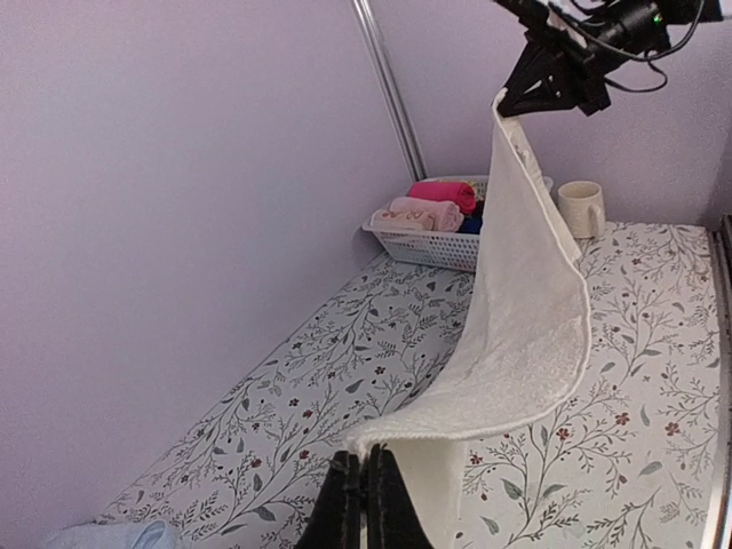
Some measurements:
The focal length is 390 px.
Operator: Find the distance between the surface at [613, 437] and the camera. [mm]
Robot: 340 millimetres
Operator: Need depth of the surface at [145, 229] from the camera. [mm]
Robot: 515 millimetres
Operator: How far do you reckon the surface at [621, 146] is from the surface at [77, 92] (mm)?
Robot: 935 millimetres
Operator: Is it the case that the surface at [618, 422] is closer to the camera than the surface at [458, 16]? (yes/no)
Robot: yes
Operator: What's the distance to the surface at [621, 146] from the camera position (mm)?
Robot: 627 millimetres
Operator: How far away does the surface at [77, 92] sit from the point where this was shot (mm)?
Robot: 406 millimetres
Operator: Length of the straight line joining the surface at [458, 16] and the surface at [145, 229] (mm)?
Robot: 722 millimetres
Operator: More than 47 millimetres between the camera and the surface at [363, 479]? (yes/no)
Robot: yes
